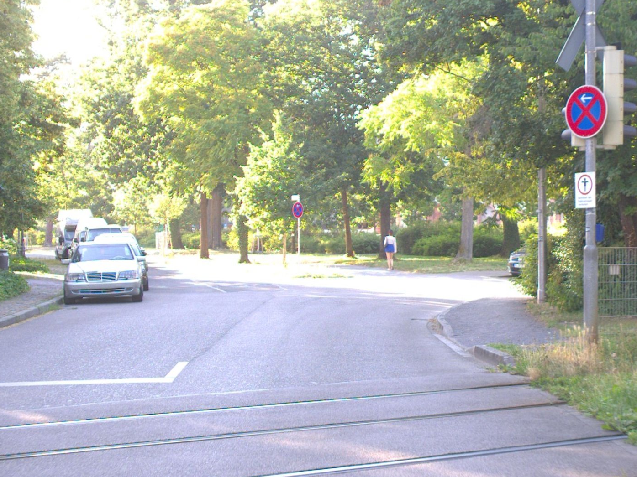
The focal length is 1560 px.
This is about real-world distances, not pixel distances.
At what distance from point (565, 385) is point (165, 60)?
64.1 meters

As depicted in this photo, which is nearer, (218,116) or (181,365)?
(181,365)

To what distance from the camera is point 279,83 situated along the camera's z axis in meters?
77.2

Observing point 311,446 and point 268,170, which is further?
point 268,170

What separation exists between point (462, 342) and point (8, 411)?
394 inches

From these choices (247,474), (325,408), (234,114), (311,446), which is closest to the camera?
(247,474)

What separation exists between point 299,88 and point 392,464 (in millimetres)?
67496

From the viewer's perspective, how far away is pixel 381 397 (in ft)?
46.3

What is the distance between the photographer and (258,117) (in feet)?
252

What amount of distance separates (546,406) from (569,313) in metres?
12.4

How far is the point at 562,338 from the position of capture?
820 inches

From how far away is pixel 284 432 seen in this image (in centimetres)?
1154

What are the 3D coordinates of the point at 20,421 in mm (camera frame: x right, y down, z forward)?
(-2321, 1416, 12239)

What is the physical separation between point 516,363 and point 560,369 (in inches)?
25.6

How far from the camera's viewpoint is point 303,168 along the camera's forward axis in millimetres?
65980

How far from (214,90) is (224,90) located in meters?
0.93

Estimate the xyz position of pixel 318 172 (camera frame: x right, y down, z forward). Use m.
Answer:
(0.03, -3.21, 75.84)

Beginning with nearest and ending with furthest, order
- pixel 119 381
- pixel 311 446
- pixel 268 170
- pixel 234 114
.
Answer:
1. pixel 311 446
2. pixel 119 381
3. pixel 268 170
4. pixel 234 114

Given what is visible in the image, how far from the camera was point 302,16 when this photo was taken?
7751cm

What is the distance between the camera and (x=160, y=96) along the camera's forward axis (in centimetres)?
7938

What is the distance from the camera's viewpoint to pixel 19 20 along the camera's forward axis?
32386 millimetres

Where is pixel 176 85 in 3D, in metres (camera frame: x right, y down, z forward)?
(-7.20, -7.67, 79.19)

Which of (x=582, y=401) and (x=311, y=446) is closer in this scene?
(x=311, y=446)
